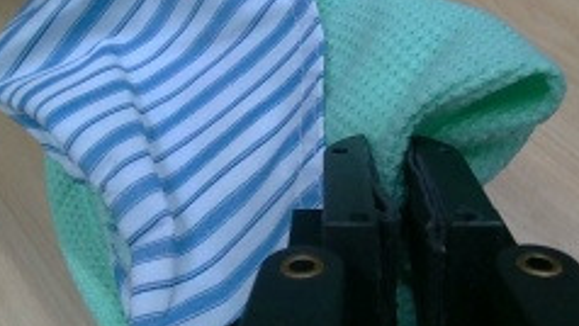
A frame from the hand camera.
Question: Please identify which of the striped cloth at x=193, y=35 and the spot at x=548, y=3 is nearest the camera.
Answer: The nearer one is the striped cloth at x=193, y=35.

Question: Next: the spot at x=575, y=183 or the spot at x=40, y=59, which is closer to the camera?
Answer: The spot at x=40, y=59 is the nearer one.

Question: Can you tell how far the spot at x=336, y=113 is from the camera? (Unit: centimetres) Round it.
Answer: Close to 12 cm.

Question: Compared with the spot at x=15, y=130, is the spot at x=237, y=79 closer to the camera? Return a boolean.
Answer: True

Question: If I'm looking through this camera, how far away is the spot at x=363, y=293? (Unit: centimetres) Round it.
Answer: About 8 cm.

